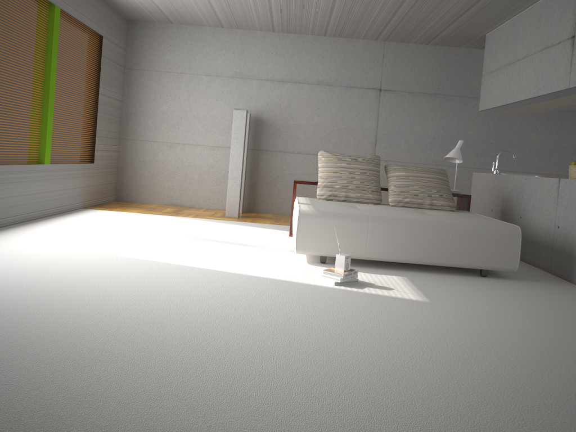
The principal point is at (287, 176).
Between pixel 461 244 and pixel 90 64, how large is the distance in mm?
6067

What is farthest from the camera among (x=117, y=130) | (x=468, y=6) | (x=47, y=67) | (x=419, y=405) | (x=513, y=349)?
(x=117, y=130)

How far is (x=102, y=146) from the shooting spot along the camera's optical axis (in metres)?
7.87

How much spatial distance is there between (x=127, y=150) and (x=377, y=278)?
19.0 ft

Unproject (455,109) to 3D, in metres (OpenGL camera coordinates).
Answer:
(2.90, 1.16, -8.62)

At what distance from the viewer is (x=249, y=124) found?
837cm

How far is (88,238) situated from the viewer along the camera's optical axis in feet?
16.6

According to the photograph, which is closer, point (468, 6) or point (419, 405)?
point (419, 405)

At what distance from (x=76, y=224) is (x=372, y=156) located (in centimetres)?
369

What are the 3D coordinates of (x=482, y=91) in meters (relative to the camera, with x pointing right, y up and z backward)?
(2.99, 1.30, -7.65)

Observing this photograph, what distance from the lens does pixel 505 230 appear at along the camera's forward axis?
15.4 ft

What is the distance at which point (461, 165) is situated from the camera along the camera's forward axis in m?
8.65

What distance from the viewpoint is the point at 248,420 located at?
184cm

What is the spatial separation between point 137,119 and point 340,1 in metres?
4.10

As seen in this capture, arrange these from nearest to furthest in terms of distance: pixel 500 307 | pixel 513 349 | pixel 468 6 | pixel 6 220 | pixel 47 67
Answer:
pixel 513 349
pixel 500 307
pixel 6 220
pixel 47 67
pixel 468 6

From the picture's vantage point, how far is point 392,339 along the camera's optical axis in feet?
9.30

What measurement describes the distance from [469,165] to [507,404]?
6.98 meters

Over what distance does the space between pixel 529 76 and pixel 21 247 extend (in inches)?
233

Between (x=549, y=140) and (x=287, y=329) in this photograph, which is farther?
(x=549, y=140)

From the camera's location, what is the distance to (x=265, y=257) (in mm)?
4840

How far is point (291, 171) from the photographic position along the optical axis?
28.4 feet

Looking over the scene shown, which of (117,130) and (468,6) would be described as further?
(117,130)

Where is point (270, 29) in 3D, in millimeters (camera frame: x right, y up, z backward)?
(-301, 2490, -8440)
